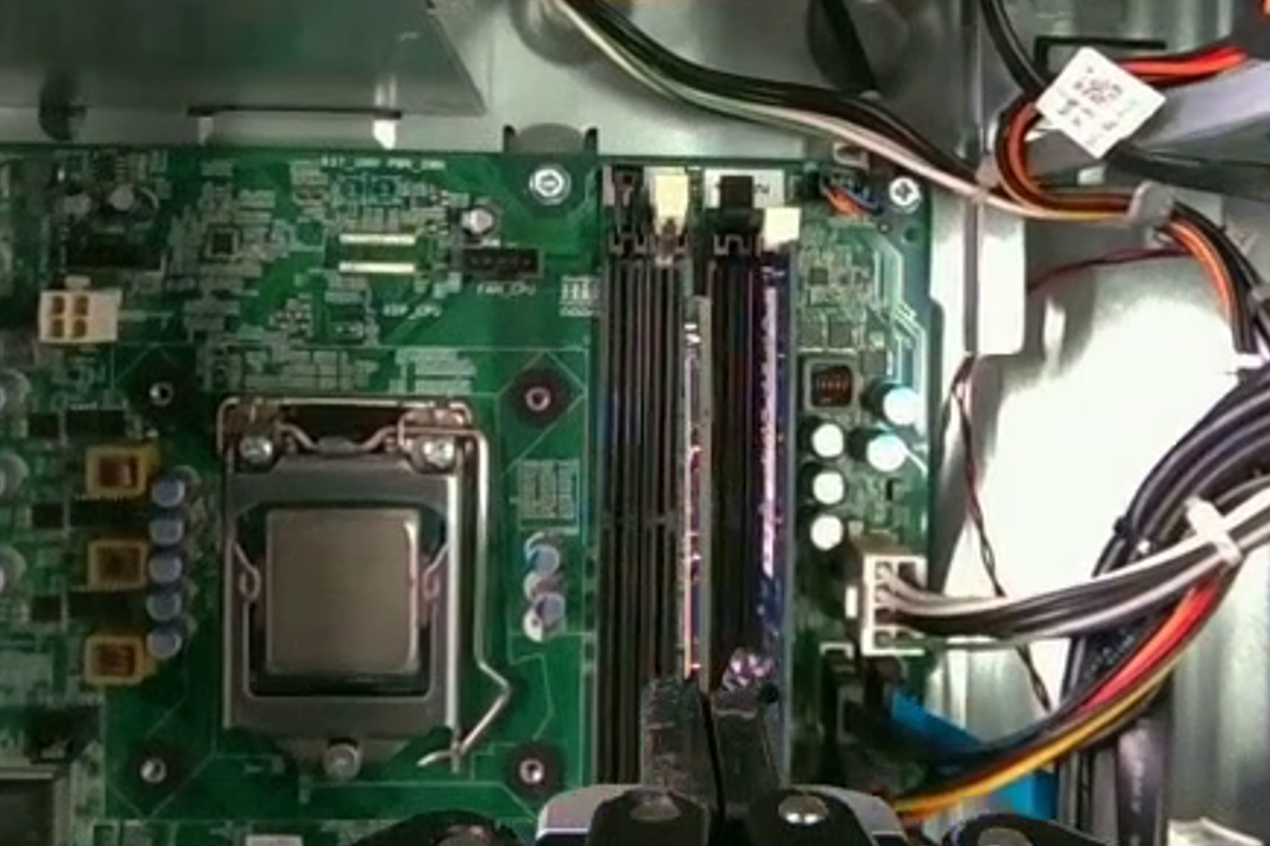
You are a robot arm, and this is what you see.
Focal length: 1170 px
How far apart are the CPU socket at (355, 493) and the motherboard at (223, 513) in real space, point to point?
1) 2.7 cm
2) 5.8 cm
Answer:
1)
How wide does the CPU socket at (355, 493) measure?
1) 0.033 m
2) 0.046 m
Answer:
2)
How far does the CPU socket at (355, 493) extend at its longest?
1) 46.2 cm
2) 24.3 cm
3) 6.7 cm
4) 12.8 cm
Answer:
3)
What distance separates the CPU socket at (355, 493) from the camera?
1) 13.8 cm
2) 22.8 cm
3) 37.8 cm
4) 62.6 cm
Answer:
2)
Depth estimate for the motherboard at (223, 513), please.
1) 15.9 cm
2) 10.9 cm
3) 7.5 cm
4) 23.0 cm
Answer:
4)
